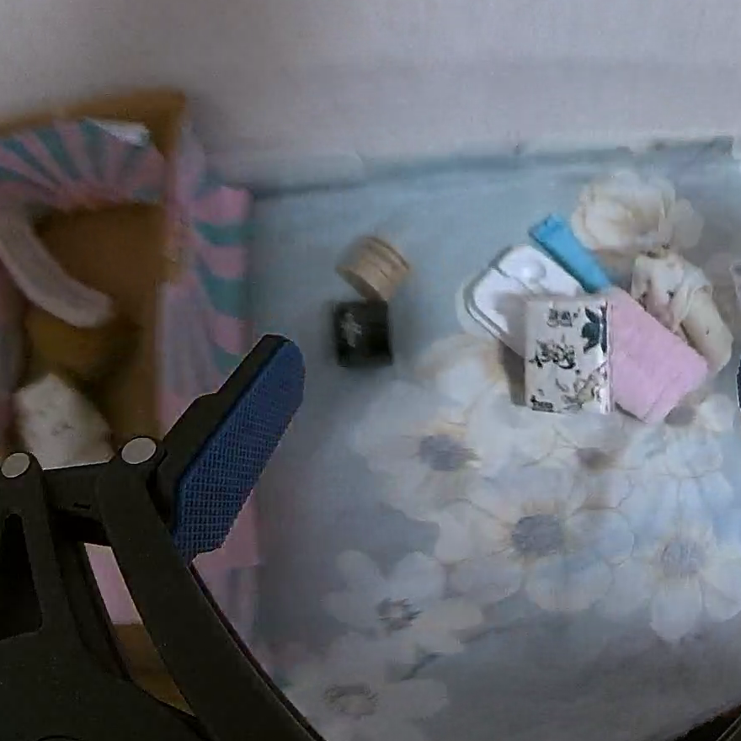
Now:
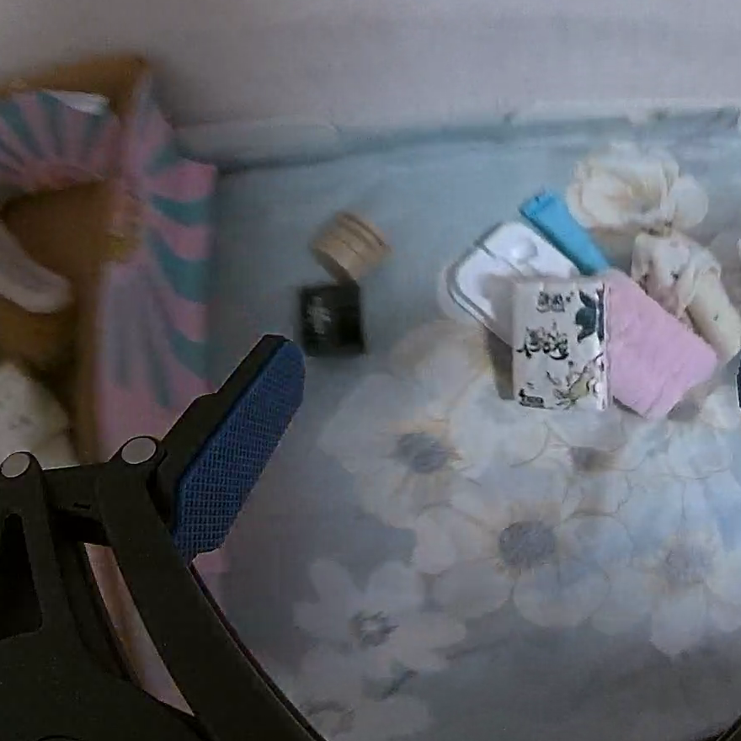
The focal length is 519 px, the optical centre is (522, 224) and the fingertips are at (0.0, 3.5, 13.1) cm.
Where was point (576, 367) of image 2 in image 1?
[583, 375]
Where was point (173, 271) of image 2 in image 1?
[213, 289]
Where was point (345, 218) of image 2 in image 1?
[372, 241]
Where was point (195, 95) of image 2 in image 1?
[232, 127]
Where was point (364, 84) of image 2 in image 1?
[388, 119]
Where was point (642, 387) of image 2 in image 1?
[642, 394]
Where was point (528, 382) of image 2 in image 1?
[539, 389]
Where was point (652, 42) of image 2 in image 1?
[651, 79]
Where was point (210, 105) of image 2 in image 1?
[245, 137]
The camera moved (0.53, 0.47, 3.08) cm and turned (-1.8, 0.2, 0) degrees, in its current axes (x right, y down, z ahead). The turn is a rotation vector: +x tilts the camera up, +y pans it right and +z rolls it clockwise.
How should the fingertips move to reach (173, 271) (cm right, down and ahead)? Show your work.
In image 1: (213, 289)
Lens distortion: too large to triangulate
Estimated depth ~ 21.7 cm
Right of the camera ~ -17.6 cm
Down from the camera ~ 2.4 cm
Offset = (right, down, depth) - fingertips = (-17.6, 2.4, 21.7) - (0.0, 3.5, 13.1) = (-17.6, -1.1, 8.6) cm
Is that point where the fingertips would close? no
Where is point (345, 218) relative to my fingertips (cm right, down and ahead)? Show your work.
In image 1: (372, 241)
Lens distortion: too large to triangulate
Estimated depth ~ 28.0 cm
Right of the camera ~ -10.0 cm
Down from the camera ~ -0.3 cm
Offset = (right, down, depth) - fingertips = (-10.0, -0.3, 28.0) - (0.0, 3.5, 13.1) = (-10.0, -3.8, 14.9) cm
Is that point where the fingertips would close? no
